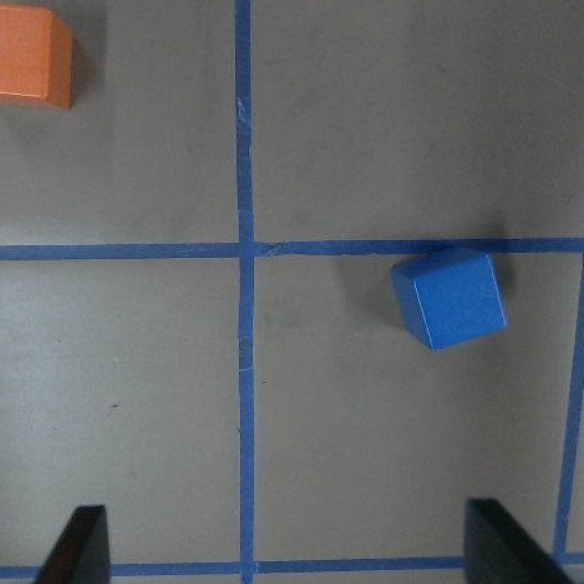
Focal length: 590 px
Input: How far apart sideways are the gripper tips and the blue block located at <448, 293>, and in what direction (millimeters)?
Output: right: 113 mm
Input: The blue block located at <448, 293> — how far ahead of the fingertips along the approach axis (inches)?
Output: 7.8 in
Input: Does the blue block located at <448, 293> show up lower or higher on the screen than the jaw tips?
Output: higher
